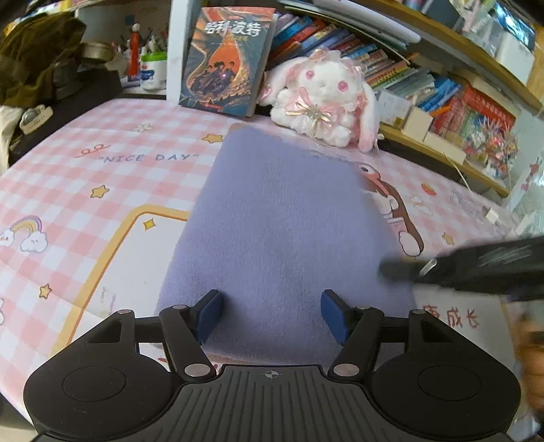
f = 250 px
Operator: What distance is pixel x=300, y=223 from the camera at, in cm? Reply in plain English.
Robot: The z-distance from the camera to pixel x=300, y=223 is 21.1 cm.
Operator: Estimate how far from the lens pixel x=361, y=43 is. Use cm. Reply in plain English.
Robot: The range from the camera to pixel x=361, y=43 is 40.8 cm.
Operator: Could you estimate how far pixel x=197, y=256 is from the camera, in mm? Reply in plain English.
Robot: Relative to the camera, pixel x=197, y=256 sits at a depth of 167 mm.
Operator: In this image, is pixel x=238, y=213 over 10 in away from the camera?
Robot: no
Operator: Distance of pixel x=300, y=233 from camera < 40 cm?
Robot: yes
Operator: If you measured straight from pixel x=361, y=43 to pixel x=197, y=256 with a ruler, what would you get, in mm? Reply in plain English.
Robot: Measured point to point, pixel x=361, y=43 and pixel x=197, y=256 are 547 mm apart.
